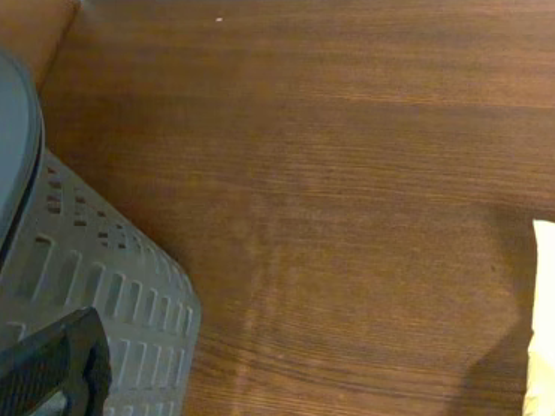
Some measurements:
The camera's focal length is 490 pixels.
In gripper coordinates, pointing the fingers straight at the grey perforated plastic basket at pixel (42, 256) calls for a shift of 138 mm left and 63 mm down.
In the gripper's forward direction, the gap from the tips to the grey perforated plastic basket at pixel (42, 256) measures 106 mm.
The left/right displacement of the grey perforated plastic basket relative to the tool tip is 138 mm left.
